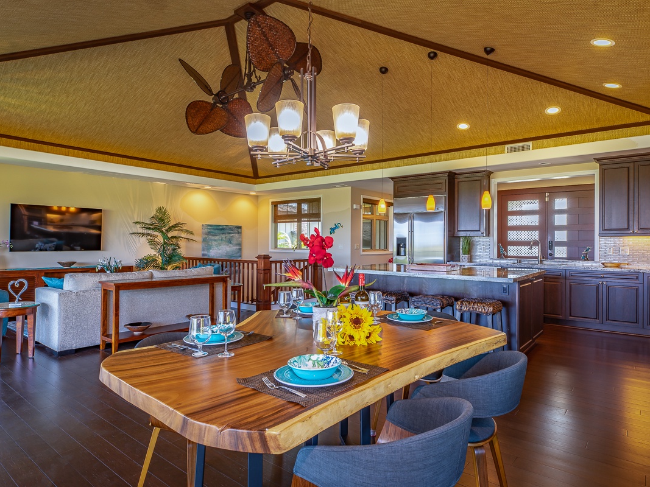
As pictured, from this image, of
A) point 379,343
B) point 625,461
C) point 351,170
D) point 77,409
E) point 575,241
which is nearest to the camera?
point 379,343

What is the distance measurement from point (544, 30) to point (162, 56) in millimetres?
4555

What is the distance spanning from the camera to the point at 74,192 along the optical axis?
792 centimetres

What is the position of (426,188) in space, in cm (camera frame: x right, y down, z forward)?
(188, -102, 768)

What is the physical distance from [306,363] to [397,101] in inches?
220

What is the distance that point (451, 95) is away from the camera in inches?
229

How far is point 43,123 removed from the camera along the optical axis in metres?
6.47

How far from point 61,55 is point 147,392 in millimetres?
5341

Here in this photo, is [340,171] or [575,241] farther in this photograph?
[340,171]

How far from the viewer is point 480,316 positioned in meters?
4.71

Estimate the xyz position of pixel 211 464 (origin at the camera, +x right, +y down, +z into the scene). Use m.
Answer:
(-0.65, 1.26, 2.37)

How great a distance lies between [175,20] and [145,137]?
3.39 m

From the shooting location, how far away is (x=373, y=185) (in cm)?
954

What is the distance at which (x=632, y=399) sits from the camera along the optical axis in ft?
11.0

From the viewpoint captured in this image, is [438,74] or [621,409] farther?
[438,74]

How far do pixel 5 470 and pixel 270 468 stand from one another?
4.74ft

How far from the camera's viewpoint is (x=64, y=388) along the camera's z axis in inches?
142

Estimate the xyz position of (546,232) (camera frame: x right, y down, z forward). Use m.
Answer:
(4.07, -0.19, 7.56)

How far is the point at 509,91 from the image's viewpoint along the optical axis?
17.8ft

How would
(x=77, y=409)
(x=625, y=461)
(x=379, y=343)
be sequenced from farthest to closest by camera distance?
1. (x=77, y=409)
2. (x=625, y=461)
3. (x=379, y=343)

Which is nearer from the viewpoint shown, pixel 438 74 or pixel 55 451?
pixel 55 451

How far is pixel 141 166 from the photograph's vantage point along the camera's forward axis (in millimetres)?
8138

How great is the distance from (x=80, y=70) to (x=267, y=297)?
4.24 metres
